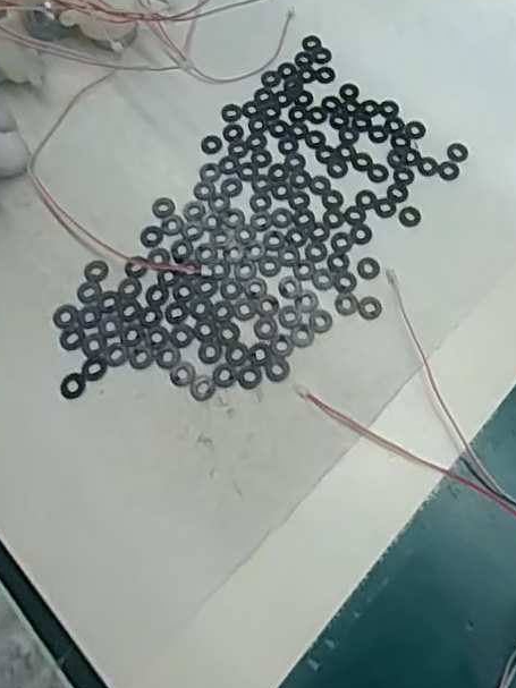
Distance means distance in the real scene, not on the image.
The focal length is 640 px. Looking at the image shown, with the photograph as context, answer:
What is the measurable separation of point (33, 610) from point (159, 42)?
0.860 feet

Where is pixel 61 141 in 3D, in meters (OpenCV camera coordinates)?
(-0.100, -0.106, 0.329)

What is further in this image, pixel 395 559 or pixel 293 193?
pixel 293 193

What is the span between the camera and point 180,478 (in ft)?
0.946

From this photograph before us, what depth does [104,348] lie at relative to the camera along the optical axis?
302 mm

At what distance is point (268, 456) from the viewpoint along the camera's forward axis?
11.29 inches

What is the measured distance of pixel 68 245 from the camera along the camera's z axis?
0.314 metres

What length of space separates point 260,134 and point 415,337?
0.421ft

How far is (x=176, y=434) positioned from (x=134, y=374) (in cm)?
3.2

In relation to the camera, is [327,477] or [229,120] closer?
[327,477]

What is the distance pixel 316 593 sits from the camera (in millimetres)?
276

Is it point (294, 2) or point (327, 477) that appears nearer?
point (327, 477)

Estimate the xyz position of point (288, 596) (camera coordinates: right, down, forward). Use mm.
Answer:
(14, 90, 277)

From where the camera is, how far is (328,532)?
0.919 feet

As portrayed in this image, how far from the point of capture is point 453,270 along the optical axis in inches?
11.64

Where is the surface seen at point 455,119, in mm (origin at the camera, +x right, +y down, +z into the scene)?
(103, -117, 310)

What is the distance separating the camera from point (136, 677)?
0.276 metres

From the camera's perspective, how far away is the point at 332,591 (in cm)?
27.6

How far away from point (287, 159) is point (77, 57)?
128 mm

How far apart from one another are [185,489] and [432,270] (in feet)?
0.463
